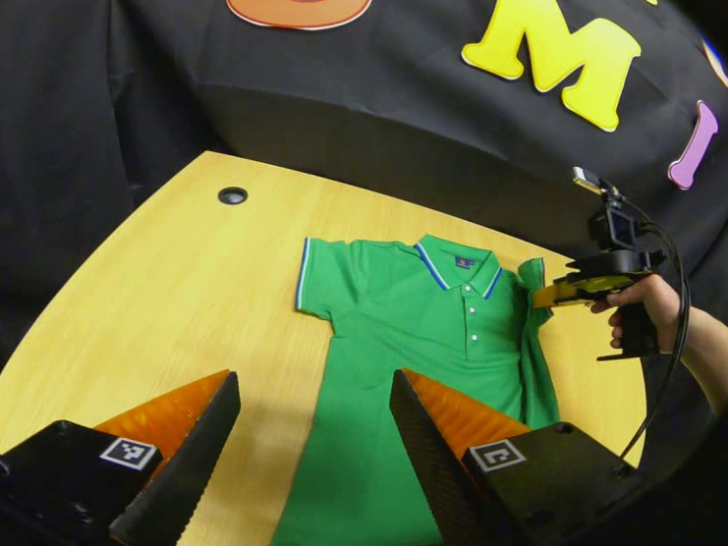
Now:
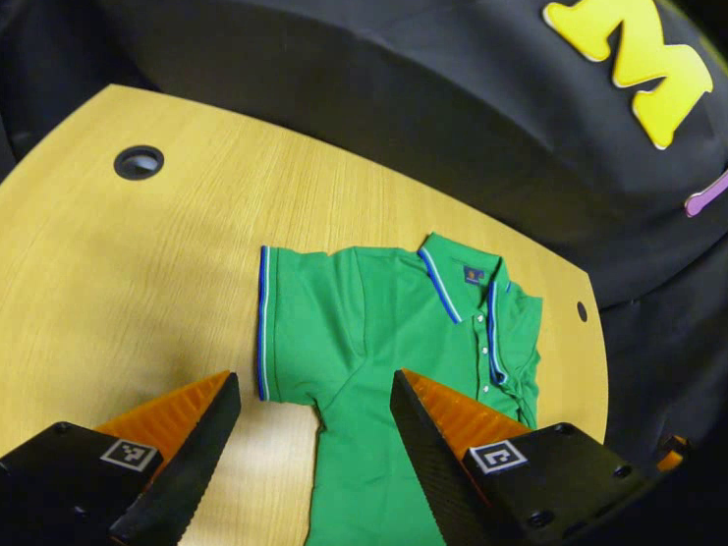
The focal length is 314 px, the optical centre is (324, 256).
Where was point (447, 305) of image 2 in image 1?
[437, 278]
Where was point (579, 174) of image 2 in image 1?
[546, 175]
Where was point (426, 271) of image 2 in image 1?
[420, 256]
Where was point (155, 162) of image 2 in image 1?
[241, 197]
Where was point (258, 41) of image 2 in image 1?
[296, 122]
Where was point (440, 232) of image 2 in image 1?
[434, 234]
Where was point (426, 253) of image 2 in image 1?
[420, 246]
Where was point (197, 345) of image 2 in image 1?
[262, 281]
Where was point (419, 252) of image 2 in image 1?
[415, 245]
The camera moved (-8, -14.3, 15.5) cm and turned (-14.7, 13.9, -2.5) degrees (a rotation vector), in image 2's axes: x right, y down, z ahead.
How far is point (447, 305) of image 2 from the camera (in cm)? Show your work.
Same point in image 1: (437, 278)
Lens distortion: too large to triangulate
Depth by eye ≈ 33.2 cm
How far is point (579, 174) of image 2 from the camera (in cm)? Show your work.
Same point in image 1: (546, 175)
Lens distortion: too large to triangulate
Depth by eye ≈ 35.8 cm
